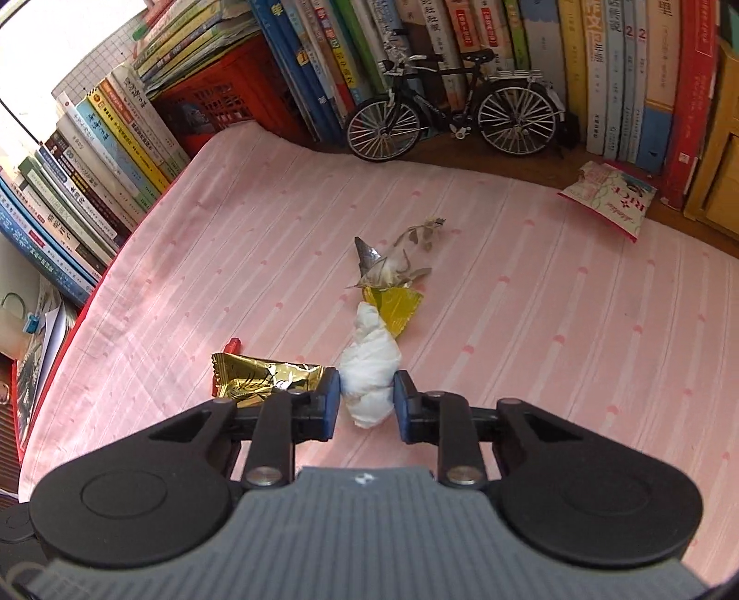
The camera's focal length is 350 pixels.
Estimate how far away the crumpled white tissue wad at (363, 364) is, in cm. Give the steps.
Real span ≈ 2.5 cm
Edge pixels: (338, 361), (397, 370)
Apparent span = √((397 - 338)² + (370 - 361)²) = 60 px
Depth = focal length × real span / apparent span = 350 × 2.5 / 60 = 14.6 cm
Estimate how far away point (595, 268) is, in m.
0.172
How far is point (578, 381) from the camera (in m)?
0.147
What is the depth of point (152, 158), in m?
0.379
